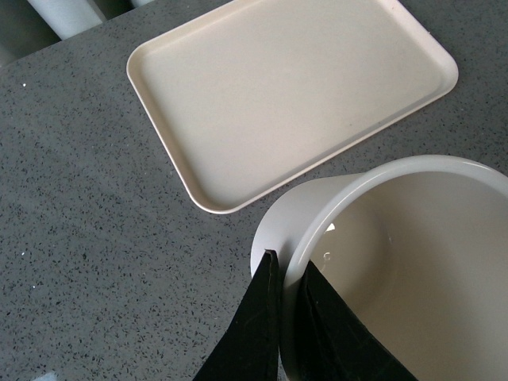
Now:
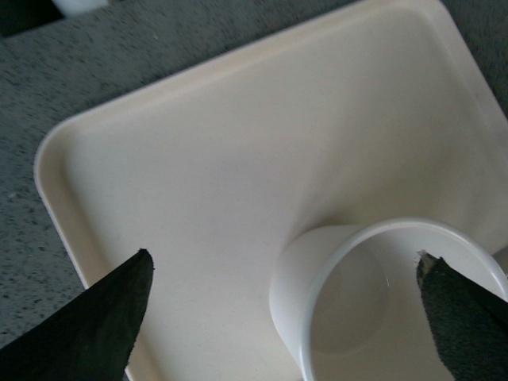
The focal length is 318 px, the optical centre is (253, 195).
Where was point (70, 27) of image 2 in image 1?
[144, 9]
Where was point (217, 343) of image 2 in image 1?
[226, 152]
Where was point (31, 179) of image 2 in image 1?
[123, 78]
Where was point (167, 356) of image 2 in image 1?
[196, 159]
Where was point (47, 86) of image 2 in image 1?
[132, 36]
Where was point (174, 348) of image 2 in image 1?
[200, 155]
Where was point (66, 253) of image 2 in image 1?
[141, 110]
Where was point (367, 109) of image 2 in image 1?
[317, 26]
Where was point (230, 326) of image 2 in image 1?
[233, 143]
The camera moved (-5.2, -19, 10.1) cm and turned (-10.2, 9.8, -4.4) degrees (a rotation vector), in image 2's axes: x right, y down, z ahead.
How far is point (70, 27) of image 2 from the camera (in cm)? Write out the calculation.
In image 1: (144, 9)
Lens distortion: small
With the camera's turn undone = (144, 9) rotated by (10.2, -9.8, 4.4) degrees = (78, -110)
Parallax in y = -110 − 27 = -137 px
Pixels from centre = -110 − 195 = -305 px
Depth = (focal length × move down − pixels from centre × move ahead) ÷ parallax = (318 × (-19) − (-305) × 10.1) ÷ (-137) = (-6042 − (-3080.5)) ÷ (-137) = -2961.5 ÷ (-137) = 21.6 cm
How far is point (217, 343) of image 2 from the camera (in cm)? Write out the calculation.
In image 1: (226, 152)
Lens distortion: small
With the camera's turn undone = (226, 152) rotated by (10.2, -9.8, 4.4) degrees = (173, 86)
Parallax in y = 86 − 343 = -257 px
Pixels from centre = 86 − 195 = -109 px
Depth = (focal length × move down − pixels from centre × move ahead) ÷ parallax = (318 × (-19) − (-109) × 10.1) ÷ (-257) = (-6042 − (-1100.9)) ÷ (-257) = -4941.1 ÷ (-257) = 19.2 cm
